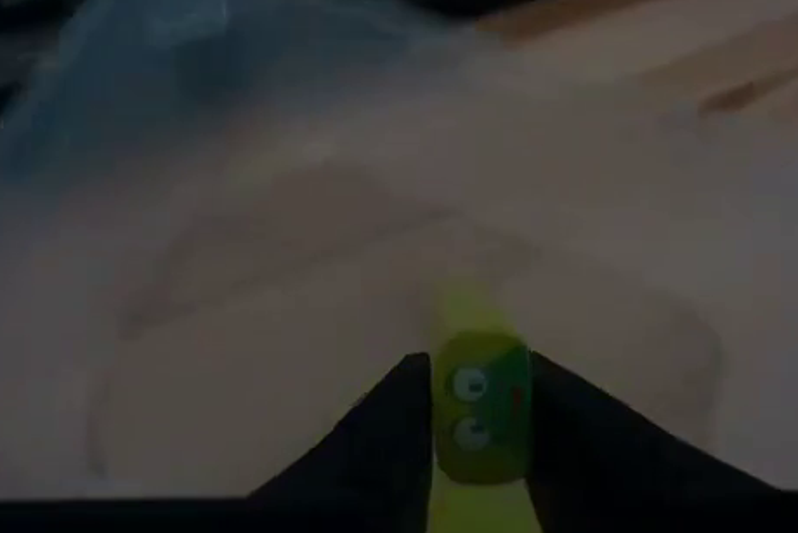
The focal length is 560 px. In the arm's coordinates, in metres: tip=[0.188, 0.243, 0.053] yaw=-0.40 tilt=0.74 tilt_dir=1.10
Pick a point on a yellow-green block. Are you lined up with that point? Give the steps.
Yellow-green block: at (483, 417)
Spot straight below the gripper: (475, 377)
Error right in the picture ≈ -0.003 m
Error up in the picture ≈ -0.011 m
Picture right, in the arm's axes = (cos(yaw), sin(yaw)) = (cos(-0.40), sin(-0.40)) = (0.921, -0.389)
Picture up, in the arm's axes = (-sin(yaw), cos(yaw)) = (0.389, 0.921)
Move = error right · picture right + error up · picture up = -0.003 · (0.921, -0.389) + (-0.011) · (0.389, 0.921) = (-0.007, -0.009) m
Target = tip + move = (0.188, 0.243) + (-0.007, -0.009) = (0.181, 0.234) m
Distance to move = √((-0.007)² + (-0.009)²) = 0.011 m
Lined up (within 0.02 m)? 0.011 < 0.02, so yes
